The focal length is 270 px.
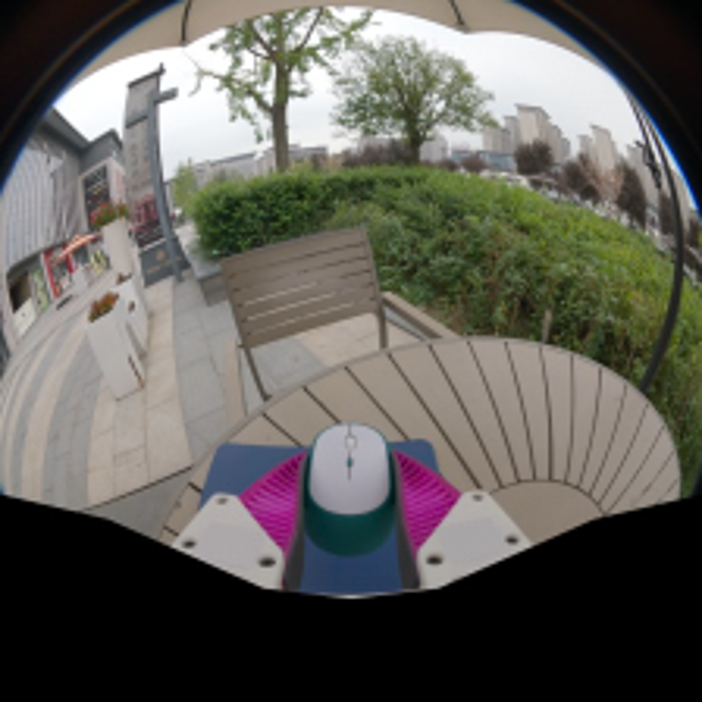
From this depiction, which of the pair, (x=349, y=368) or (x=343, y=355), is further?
(x=343, y=355)

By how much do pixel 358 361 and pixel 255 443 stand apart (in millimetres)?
197

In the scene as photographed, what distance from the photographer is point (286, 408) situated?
35.9cm

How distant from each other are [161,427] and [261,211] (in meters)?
2.441

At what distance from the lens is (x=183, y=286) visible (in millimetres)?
3213

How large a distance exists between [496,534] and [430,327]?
66.9 cm

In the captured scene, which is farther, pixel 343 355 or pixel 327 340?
pixel 327 340

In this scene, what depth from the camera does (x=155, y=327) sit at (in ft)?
7.601

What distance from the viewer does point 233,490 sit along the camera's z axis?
25.2cm

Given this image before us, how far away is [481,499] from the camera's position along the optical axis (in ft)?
0.294

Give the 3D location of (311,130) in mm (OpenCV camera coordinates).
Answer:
(-757, -4216, 3933)

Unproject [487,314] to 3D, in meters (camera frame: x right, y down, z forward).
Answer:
(0.874, -0.224, 1.602)

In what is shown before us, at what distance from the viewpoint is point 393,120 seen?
417.8 centimetres

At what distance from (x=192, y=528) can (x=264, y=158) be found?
5.457 metres

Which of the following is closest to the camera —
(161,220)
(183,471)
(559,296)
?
(183,471)

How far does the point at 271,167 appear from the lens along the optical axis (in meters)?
3.964

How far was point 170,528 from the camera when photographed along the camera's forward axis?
0.203 metres

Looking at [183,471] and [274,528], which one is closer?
[274,528]

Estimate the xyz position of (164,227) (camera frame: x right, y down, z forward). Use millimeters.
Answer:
(-2817, -1849, 3089)

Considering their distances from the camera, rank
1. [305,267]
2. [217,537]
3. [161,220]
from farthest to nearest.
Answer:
[161,220] → [305,267] → [217,537]

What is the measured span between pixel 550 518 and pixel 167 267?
514.6 centimetres

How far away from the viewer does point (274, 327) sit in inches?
31.59

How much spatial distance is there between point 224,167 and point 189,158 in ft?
2.405
